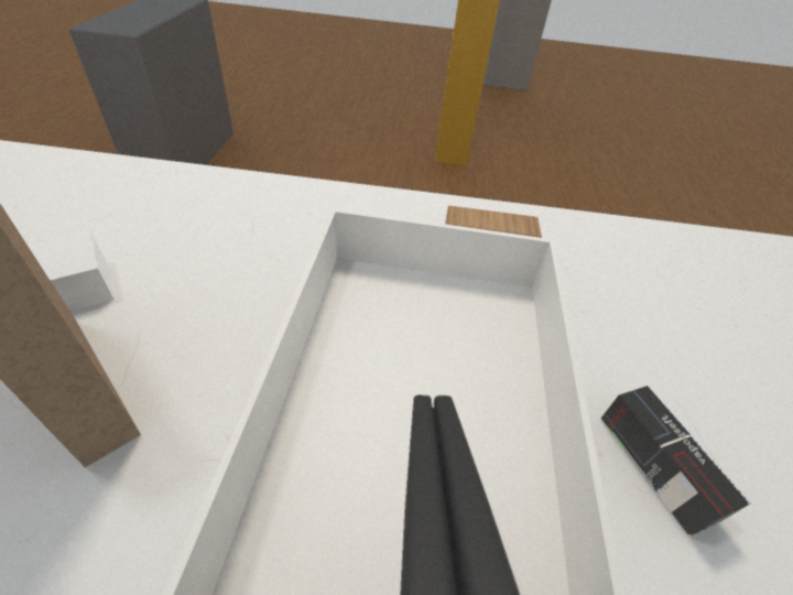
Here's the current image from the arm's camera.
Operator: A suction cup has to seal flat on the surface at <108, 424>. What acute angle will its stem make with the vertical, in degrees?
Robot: roughly 90°
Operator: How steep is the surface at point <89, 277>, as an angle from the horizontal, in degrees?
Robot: roughly 89°
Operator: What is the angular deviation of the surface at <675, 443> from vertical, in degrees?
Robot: roughly 90°
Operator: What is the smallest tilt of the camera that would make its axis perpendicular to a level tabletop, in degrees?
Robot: roughly 45°
